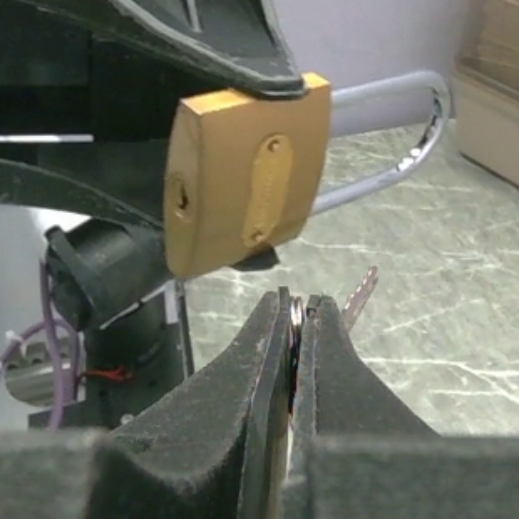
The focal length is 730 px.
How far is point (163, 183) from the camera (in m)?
0.251
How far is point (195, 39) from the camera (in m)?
0.201
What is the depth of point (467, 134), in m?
0.793
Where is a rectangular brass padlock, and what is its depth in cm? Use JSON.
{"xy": [248, 143], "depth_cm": 19.3}
